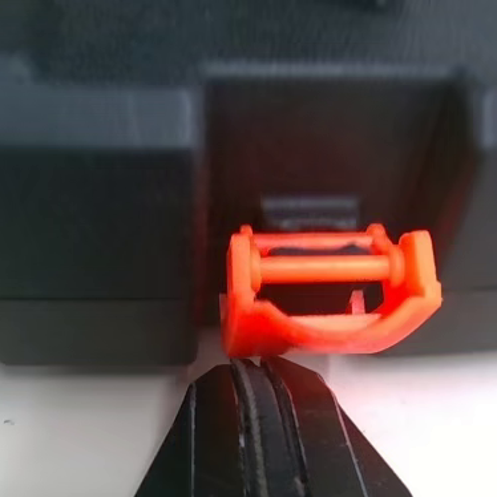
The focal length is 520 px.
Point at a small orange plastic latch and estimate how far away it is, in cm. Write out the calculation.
Position in the image: (258, 328)
Endpoints: (227, 291), (440, 289)
Size in the image = √((440 − 227)² + (291 − 289)²) = 213 px
Actual size ≈ 2.8 cm
Depth = focal length × actual size / size in the image = 520 × 2.8 / 213 = 6.8 cm
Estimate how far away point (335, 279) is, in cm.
7.1
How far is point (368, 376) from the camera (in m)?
0.106
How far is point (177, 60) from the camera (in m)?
0.062
